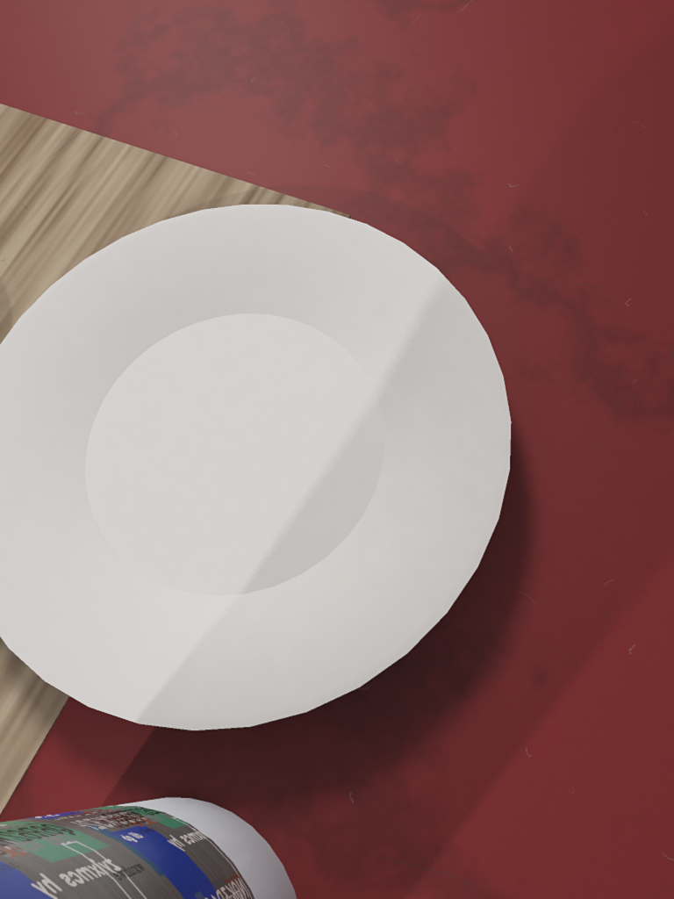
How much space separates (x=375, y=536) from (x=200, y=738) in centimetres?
7.8

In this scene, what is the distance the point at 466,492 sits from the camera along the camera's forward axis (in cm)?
21.8

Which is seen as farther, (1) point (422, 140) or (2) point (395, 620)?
(1) point (422, 140)

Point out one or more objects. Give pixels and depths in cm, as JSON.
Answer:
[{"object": "plate", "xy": [242, 465], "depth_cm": 24.1}]

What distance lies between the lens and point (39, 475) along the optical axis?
0.793ft

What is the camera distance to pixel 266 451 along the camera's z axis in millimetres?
242

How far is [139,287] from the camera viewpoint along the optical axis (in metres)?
0.265

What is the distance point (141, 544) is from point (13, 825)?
117 mm

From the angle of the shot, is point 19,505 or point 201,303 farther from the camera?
point 201,303

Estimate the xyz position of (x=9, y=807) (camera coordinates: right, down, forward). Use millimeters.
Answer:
(-96, 104, 213)

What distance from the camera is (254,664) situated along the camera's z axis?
0.207 metres

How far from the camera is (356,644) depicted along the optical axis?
204 millimetres

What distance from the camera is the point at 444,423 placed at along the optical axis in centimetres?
23.0

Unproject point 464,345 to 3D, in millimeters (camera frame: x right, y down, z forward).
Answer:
(41, -34, 236)

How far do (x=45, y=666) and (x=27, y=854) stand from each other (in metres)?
0.111

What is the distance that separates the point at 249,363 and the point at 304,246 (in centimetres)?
4.7

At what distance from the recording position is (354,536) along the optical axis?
0.742ft

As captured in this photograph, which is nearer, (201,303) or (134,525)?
(134,525)
